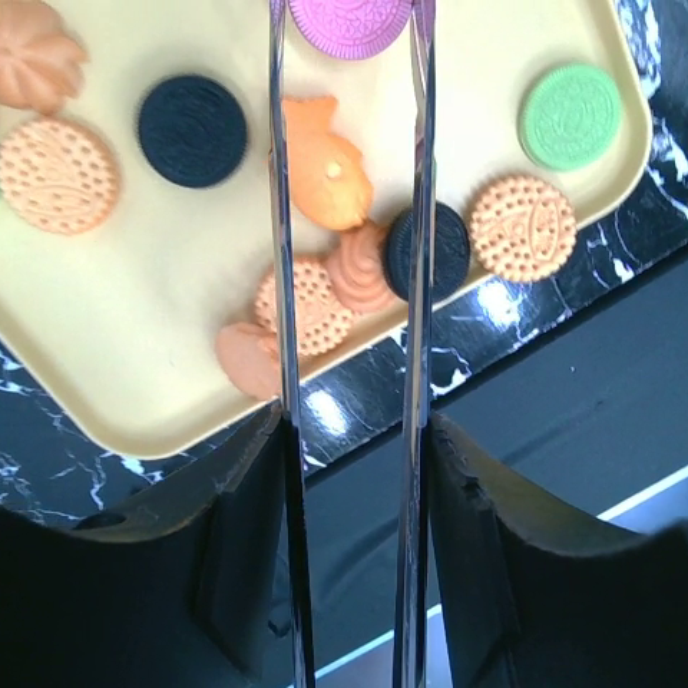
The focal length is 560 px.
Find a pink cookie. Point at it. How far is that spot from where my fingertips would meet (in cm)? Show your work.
Where the fingertips would meet: pixel (357, 422), depth ≈ 14.9 cm
Pink cookie: pixel (351, 29), depth ≈ 20.0 cm
Ahead = object depth - fingertip depth = 20.0 - 14.9 = 5.1 cm
Right of the fingertips ≈ -0.3 cm
Down from the fingertips ≈ -13.5 cm
Total distance = √(ahead² + right² + down²) = √(5.1² + (-0.3)² + (-13.5)²) = 14.4 cm
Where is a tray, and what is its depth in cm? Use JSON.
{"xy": [177, 323], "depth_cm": 27.5}
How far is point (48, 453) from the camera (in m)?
0.298
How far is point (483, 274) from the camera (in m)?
0.266
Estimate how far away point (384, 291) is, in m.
0.257
